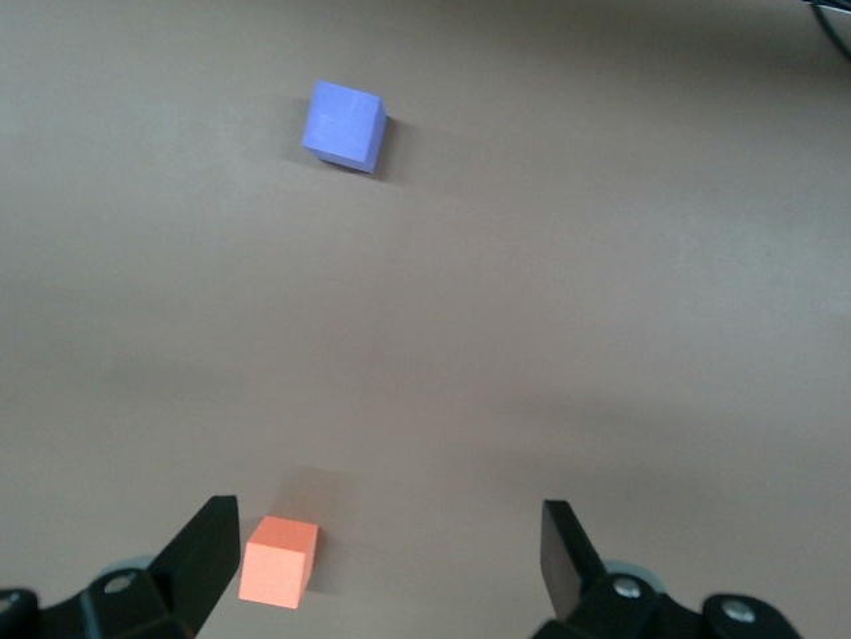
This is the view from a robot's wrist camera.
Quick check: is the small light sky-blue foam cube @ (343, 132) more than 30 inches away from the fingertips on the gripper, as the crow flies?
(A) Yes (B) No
B
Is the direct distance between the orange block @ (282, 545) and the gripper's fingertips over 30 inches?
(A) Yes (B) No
B
